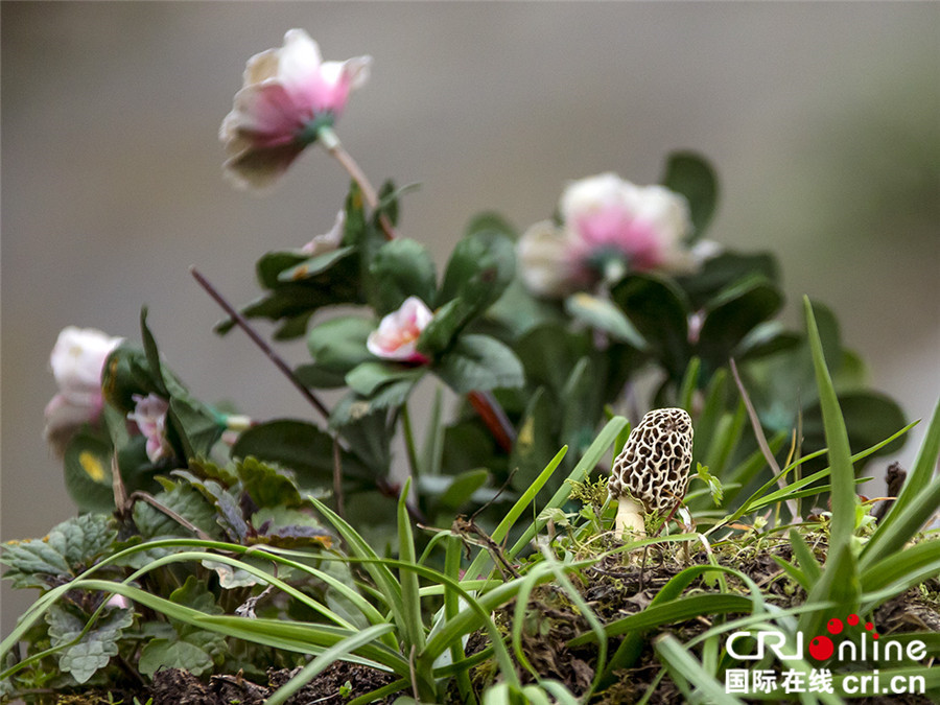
1. How long is the morel mushroom at [652, 468] (cm)? Return JSON.
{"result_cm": 6.6}
2. Not the pixel distance, the real one: how far is the morel mushroom at [652, 468] from the thin brown stick at [761, 439] (cm)? Return JSON.
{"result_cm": 7.6}
3. Please check if the morel mushroom at [652, 468]'s width goes beyond 2 centimetres. Return JSON.
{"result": true}
